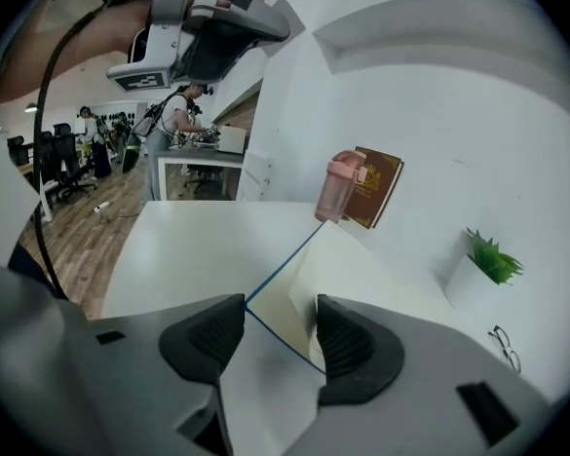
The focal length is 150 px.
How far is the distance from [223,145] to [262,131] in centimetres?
85.1

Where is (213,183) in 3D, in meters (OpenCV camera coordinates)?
(-1.332, -0.828, 2.520)

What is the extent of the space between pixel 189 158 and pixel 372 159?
43.88 inches

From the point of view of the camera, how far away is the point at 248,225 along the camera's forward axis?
0.923 feet

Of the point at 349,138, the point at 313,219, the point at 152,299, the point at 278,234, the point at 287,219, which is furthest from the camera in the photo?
the point at 349,138

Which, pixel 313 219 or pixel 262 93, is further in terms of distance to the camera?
pixel 262 93

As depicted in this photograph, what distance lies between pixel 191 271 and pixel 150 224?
0.132 meters

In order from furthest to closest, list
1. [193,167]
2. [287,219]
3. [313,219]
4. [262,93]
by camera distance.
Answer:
[193,167], [262,93], [313,219], [287,219]

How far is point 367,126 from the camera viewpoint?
40.8 centimetres

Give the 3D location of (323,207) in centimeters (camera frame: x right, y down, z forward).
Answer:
(9.7, -5.2, 35.8)

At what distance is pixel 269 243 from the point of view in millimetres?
254

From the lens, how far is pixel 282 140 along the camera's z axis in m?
0.561

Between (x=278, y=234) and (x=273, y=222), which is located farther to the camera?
(x=273, y=222)

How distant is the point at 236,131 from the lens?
1.238 metres

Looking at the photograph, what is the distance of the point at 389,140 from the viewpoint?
1.183 ft

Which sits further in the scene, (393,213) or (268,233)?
(393,213)

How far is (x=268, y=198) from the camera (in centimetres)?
68.6

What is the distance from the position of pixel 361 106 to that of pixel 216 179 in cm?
278.6

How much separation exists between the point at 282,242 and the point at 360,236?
0.226m

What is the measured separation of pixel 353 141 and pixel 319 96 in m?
0.285

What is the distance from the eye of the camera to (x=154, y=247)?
0.170 m

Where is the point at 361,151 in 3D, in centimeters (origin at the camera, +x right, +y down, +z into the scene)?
(23.8, -23.6, 39.8)

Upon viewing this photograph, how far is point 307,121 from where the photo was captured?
0.556 meters
